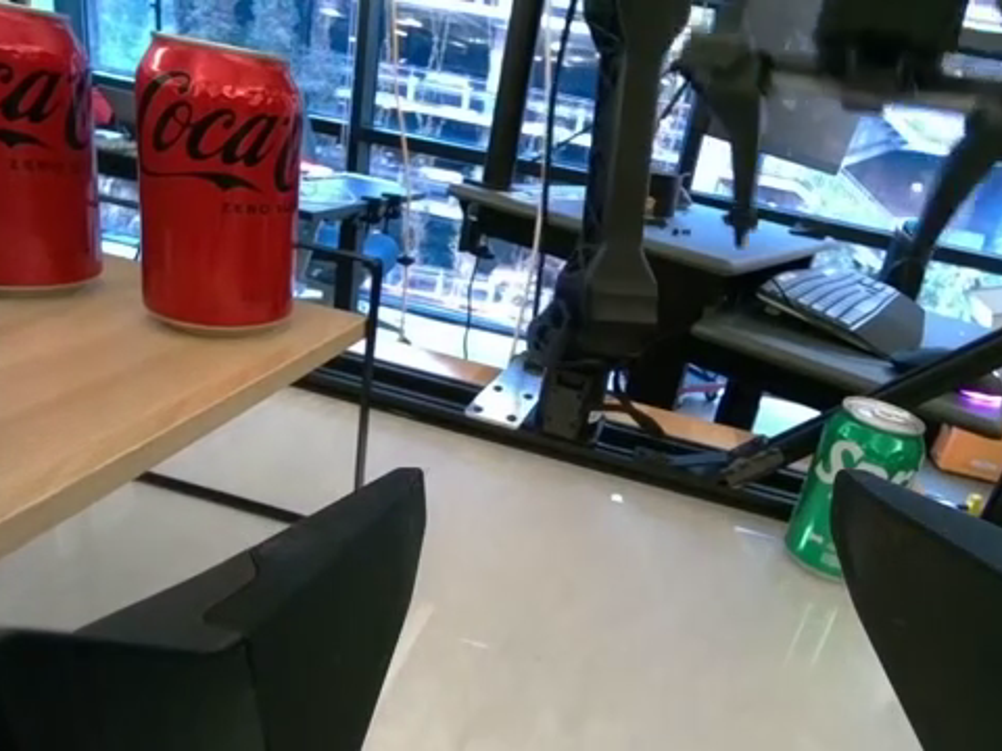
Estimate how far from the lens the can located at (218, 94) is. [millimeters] ~262 millimeters
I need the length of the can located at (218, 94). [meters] ~0.117 meters
